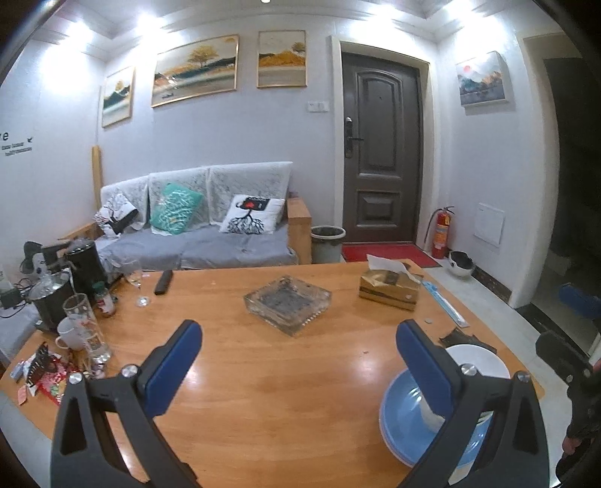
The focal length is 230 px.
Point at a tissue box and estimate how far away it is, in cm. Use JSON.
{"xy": [393, 288], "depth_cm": 54.9}
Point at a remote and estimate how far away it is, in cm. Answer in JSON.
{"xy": [161, 287], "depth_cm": 63.5}
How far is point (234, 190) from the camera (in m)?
1.729
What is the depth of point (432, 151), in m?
1.877
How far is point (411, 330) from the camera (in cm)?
10.0
